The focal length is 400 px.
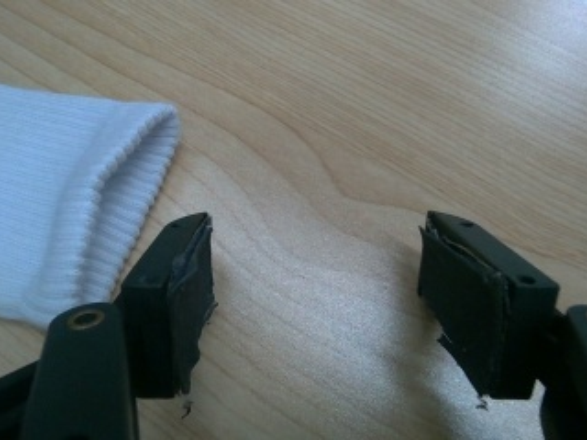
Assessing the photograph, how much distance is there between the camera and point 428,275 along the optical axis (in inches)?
3.50

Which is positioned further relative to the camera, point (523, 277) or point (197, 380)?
point (197, 380)

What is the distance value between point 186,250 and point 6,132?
92mm

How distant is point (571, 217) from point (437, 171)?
40 mm

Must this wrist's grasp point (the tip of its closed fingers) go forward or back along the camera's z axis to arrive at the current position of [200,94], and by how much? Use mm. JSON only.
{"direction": "forward", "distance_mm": 25}

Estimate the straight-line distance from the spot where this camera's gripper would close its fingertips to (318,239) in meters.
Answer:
0.003

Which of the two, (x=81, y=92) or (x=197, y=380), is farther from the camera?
(x=81, y=92)

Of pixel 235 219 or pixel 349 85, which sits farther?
pixel 349 85

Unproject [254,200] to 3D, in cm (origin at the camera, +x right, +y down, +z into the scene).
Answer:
(-1.2, -0.6, 12.0)

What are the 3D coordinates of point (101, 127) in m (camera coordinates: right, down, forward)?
(-0.059, -0.028, 0.120)

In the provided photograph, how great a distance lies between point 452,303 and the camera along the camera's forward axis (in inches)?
3.15

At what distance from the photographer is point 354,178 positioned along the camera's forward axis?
0.407 feet

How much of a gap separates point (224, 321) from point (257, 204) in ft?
0.117

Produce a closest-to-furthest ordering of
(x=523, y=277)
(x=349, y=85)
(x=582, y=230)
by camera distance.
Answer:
(x=523, y=277) < (x=582, y=230) < (x=349, y=85)

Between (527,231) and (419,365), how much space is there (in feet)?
0.170

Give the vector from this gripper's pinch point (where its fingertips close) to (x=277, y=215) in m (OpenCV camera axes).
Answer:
(-0.010, -0.008, 0.006)

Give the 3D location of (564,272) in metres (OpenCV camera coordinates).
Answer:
(0.075, 0.015, 0.112)

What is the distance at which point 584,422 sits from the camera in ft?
0.191

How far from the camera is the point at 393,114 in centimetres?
13.5

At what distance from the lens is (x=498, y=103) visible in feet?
0.450

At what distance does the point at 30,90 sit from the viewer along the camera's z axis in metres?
0.138

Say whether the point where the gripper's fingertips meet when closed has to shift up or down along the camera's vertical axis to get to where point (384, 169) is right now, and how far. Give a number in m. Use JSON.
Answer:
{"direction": "up", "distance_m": 0.022}

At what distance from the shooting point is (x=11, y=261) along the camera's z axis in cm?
10.6

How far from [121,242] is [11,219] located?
3.3 centimetres

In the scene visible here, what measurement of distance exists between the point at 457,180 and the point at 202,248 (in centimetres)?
8.3

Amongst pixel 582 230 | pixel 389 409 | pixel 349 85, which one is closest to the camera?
pixel 389 409

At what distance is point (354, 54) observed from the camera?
0.146 m
